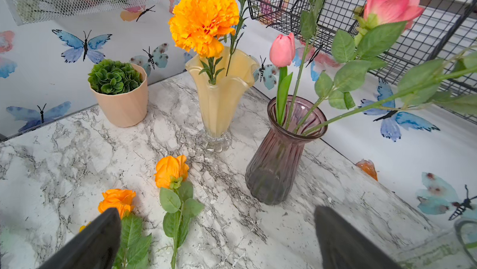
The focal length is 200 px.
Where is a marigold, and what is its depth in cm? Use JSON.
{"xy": [206, 13], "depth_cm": 20.5}
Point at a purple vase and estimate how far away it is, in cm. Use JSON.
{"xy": [276, 147], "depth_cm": 35.3}
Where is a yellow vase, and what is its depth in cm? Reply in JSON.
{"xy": [220, 96], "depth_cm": 38.5}
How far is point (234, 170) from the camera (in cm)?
49.3
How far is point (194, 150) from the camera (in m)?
0.52
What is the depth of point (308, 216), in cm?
43.1
